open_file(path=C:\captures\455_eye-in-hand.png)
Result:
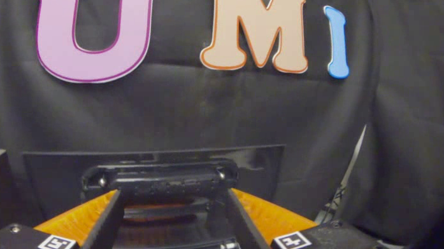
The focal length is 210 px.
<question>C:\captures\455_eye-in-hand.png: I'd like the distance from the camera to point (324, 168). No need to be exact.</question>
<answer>68 cm</answer>
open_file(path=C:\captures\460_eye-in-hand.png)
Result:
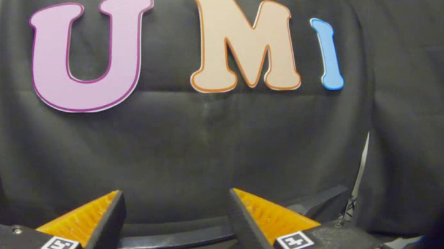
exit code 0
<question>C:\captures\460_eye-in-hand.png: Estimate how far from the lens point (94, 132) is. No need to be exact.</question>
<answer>35 cm</answer>
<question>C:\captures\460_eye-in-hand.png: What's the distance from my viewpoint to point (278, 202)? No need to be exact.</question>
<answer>54 cm</answer>
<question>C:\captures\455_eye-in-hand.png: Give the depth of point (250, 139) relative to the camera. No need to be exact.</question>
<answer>51 cm</answer>
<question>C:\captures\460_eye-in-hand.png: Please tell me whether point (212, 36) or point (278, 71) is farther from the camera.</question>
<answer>Point (278, 71)</answer>
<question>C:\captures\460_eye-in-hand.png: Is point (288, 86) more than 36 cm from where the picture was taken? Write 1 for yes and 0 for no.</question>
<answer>1</answer>
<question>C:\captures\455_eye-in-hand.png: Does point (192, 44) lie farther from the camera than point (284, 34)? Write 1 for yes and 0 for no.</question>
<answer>0</answer>
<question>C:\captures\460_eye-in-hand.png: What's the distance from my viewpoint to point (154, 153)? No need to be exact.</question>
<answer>40 cm</answer>
